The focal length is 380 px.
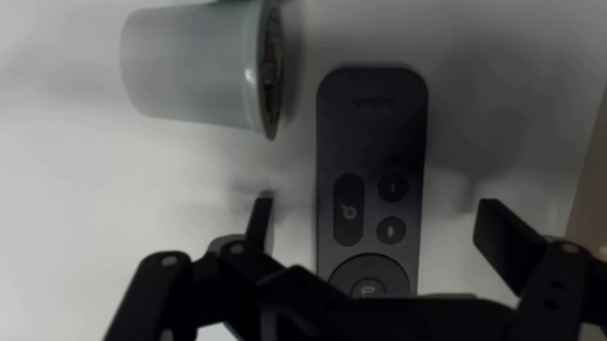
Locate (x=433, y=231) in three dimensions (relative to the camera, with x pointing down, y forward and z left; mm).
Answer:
(29, 179, -61)

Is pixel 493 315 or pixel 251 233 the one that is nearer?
pixel 493 315

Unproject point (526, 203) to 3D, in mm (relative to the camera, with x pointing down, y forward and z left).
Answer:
(15, 178, -105)

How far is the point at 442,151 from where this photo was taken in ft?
0.56

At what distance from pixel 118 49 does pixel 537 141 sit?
0.609 feet

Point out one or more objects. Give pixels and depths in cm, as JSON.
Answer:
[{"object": "small translucent cup", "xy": [191, 68], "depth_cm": 12.2}, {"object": "dark grey remote control", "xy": [371, 131], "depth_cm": 16.0}]

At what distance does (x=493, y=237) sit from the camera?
0.477 ft

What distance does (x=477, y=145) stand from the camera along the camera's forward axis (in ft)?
0.56

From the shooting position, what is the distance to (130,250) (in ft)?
0.56

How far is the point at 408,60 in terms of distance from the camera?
160mm

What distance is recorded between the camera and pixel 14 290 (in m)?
0.17

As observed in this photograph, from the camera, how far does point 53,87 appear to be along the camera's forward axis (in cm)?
15.4

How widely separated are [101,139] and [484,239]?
16.4 cm

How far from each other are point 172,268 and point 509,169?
0.495 ft

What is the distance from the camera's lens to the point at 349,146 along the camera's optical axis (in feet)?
0.53

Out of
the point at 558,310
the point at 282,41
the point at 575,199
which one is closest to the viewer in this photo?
the point at 558,310

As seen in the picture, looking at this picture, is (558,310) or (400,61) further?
(400,61)

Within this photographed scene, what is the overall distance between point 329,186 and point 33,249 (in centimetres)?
13.5
